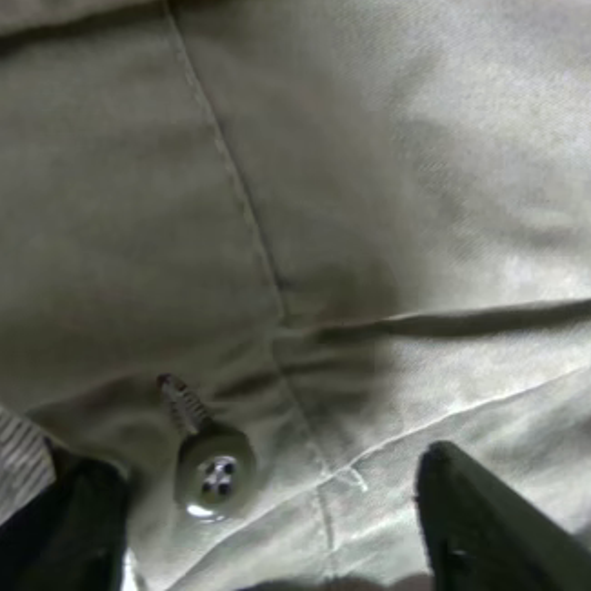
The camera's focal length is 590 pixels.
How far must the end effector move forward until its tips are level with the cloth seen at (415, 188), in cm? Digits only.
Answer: 3.5
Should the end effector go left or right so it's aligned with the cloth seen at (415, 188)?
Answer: right
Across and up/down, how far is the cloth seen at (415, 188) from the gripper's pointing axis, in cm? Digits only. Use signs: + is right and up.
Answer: (2.7, 3.6)
